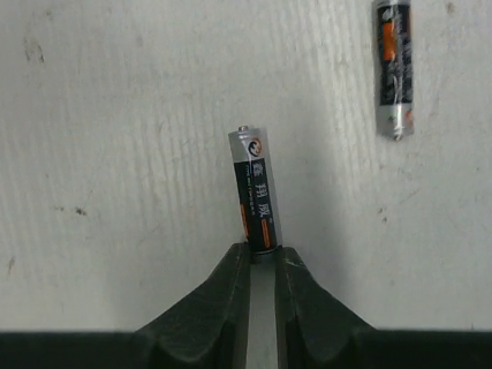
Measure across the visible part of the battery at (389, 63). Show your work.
Physical span ~ 1.0 cm
Endpoints: (376, 64), (411, 63)
Span in pixels = sqrt((411 - 376)**2 + (64 - 63)**2) = 35 px
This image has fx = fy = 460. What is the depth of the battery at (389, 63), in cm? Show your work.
Depth = focal length * physical span / span in pixels = 460 * 1.0 / 35 = 13.1 cm
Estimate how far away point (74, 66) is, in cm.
14.3
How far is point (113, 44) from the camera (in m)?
0.142
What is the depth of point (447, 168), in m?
0.144
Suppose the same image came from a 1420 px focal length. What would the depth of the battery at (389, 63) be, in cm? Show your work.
Depth = focal length * physical span / span in pixels = 1420 * 1.0 / 35 = 40.6 cm
